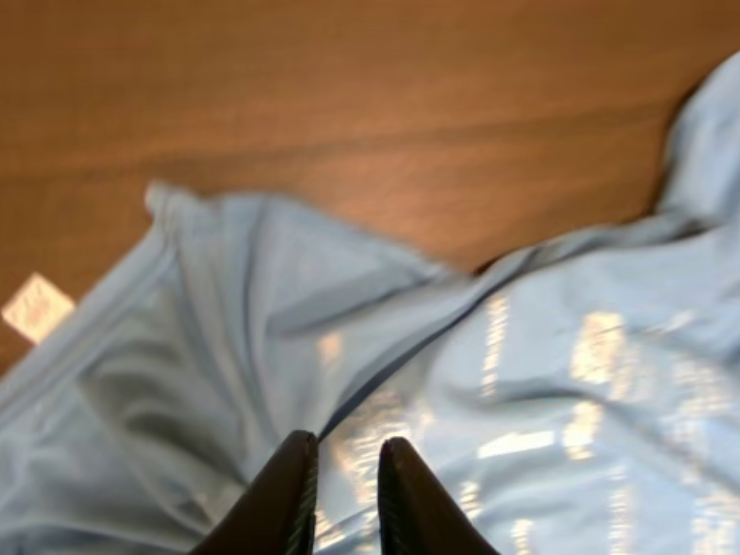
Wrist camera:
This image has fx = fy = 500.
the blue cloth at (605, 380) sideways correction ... 14.5 cm to the right.
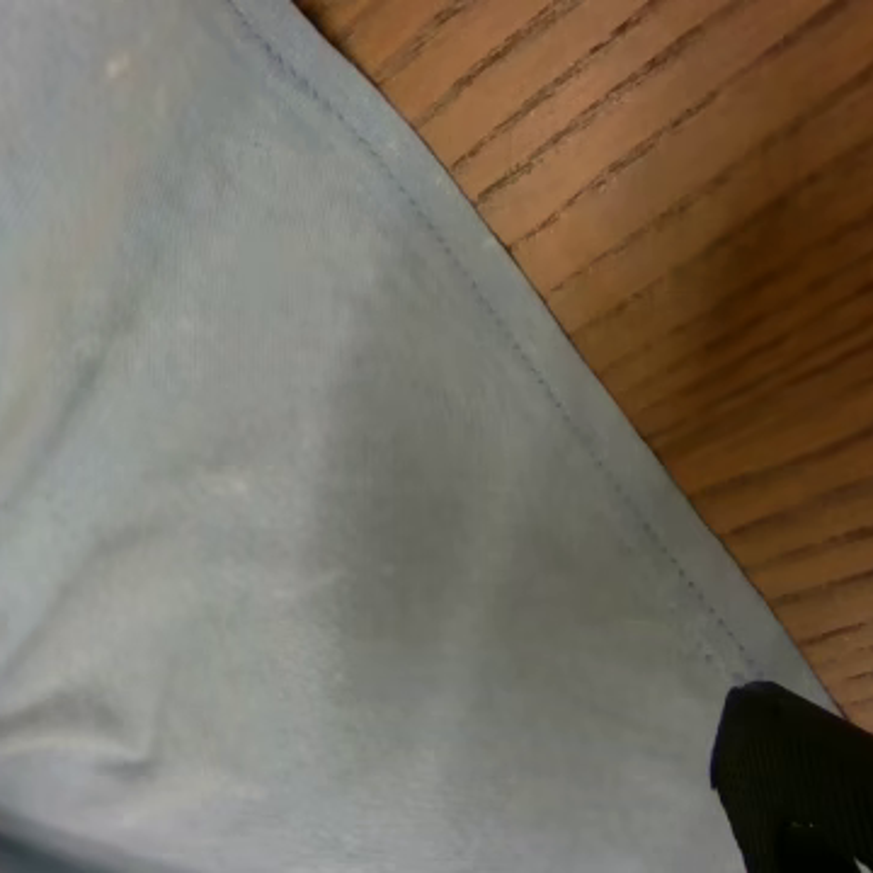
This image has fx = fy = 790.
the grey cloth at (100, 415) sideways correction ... 6.3 cm to the left.
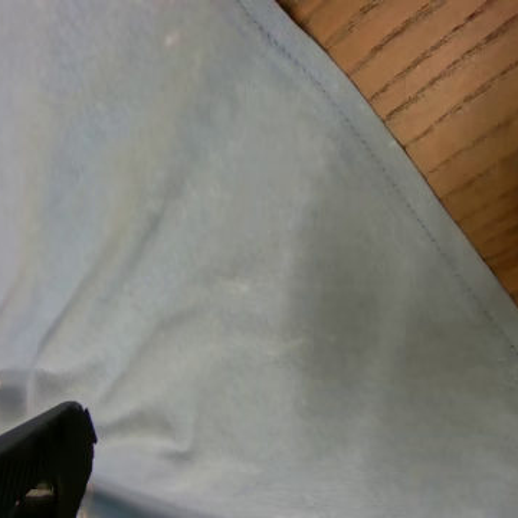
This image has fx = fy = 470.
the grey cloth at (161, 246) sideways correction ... 6.3 cm to the left.
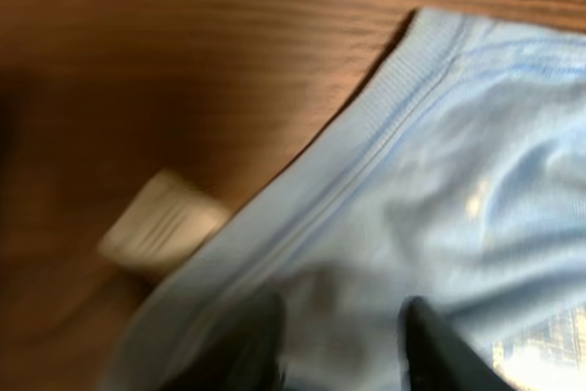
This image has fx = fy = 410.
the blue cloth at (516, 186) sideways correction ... 6.2 cm to the right.
